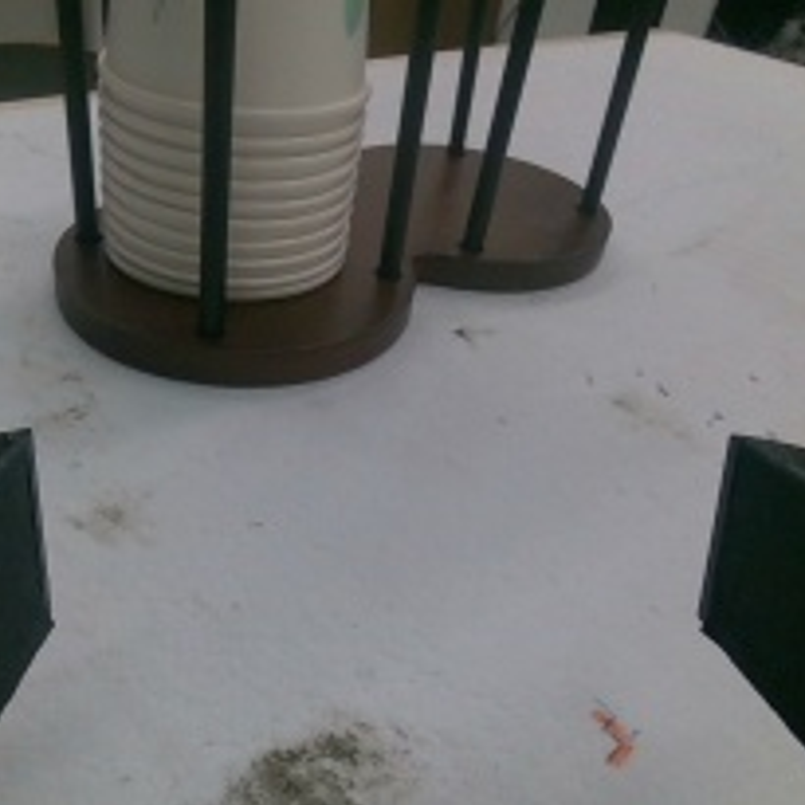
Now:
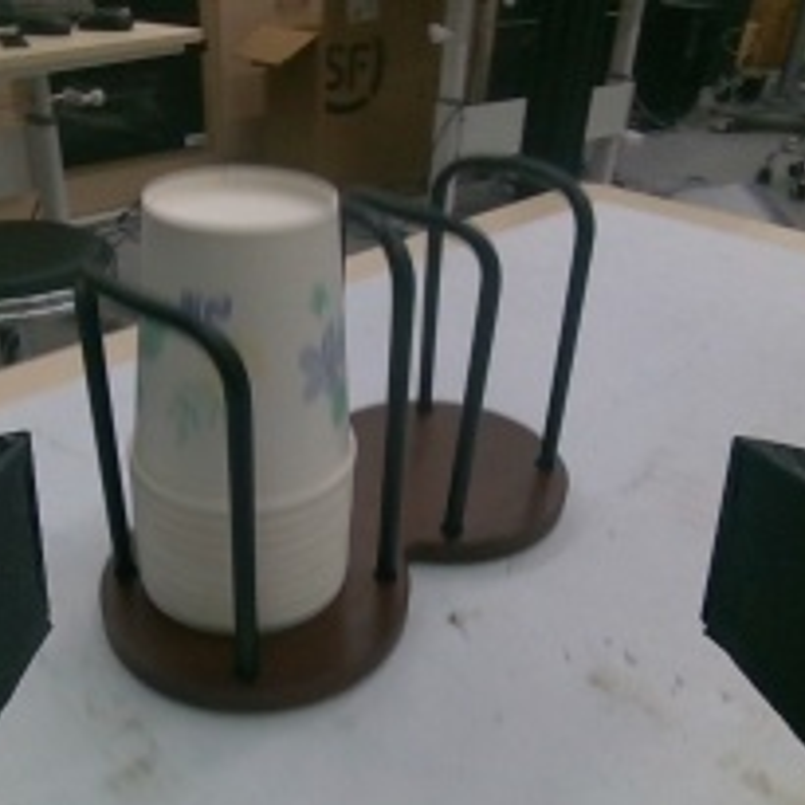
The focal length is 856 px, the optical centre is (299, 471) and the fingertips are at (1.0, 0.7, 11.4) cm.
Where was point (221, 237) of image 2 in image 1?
out of view
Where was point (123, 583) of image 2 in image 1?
[85, 250]
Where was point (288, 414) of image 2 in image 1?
[283, 10]
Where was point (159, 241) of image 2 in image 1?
out of view
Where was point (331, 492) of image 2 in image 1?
[331, 125]
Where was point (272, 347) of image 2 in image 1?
out of view
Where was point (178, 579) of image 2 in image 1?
[139, 221]
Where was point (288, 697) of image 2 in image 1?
[256, 365]
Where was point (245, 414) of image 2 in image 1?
out of view
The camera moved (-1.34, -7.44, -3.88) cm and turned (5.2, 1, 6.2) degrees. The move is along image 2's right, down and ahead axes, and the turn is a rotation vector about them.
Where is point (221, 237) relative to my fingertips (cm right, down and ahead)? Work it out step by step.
Same point in image 1: out of view, so can't triangulate
Estimated depth ≈ 21.1 cm
Right of the camera = (x − centre x) × depth ÷ focal length = (221 − 299) × 21.1 ÷ 856 = -1.9 cm
Down from the camera = (y − centre y) × depth ÷ focal length = (237 − 471) × 21.1 ÷ 856 = -5.8 cm
Offset = (right, down, depth) − fingertips = (-1.9, -5.8, 21.1) − (1.0, 0.7, 11.4) = (-2.9, -6.5, 9.7) cm
Is that point where the fingertips would close? no
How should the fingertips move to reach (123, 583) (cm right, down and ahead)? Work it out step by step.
Same point in image 1: (85, 250)
Lens distortion: small
Without the rotation = (85, 250) rotated by (-5.2, -1, -6.2) degrees = (55, 355)
Shift in y = 355 − 583 = -228 px
Pixels from centre = 355 − 471 = -116 px
Depth = (focal length × move down − pixels from centre × move ahead) ÷ shift = (856 × (-7.44) − (-116) × (-3.88)) ÷ (-228) = (-6368.64 − 450.08) ÷ (-228) = -6818.72 ÷ (-228) = 29.9 cm
Right of the camera = (x − centre x) × depth ÷ focal length = (123 − 299) × 29.9 ÷ 856 = -6.1 cm
Down from the camera = (y − centre y) × depth ÷ focal length = (583 − 471) × 29.9 ÷ 856 = 3.9 cm
Offset = (right, down, depth) − fingertips = (-6.1, 3.9, 29.9) − (1.0, 0.7, 11.4) = (-7.1, 3.2, 18.5) cm
Is that point where the fingertips would close? no
